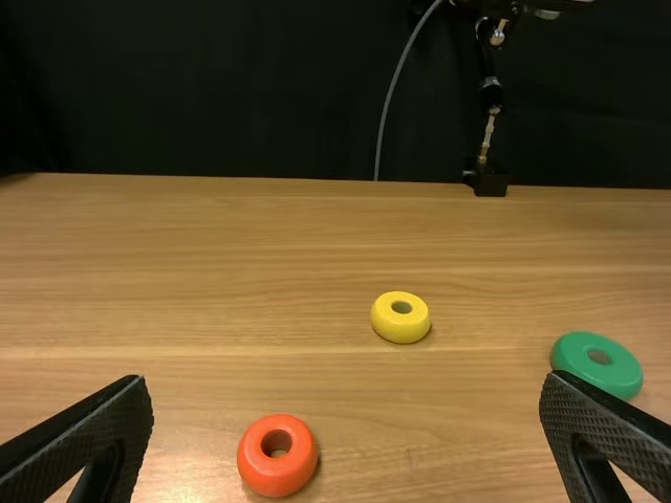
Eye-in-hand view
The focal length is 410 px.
- Which is farther from the spot the photo was taken from, the point at column 500, row 473 or the point at column 448, row 125?
- The point at column 448, row 125
- Which is farther from the spot the photo was taken from, the point at column 131, row 395 or the point at column 38, row 405?
- The point at column 38, row 405
- Which is farther from the spot the photo was taken from, the point at column 252, row 165 or the point at column 627, row 442?
- The point at column 252, row 165
- Let me know the depth of the point at column 606, row 243. (in millimetres) A rough figure will do. Don't use digits.
- Four hundred eighty-six millimetres
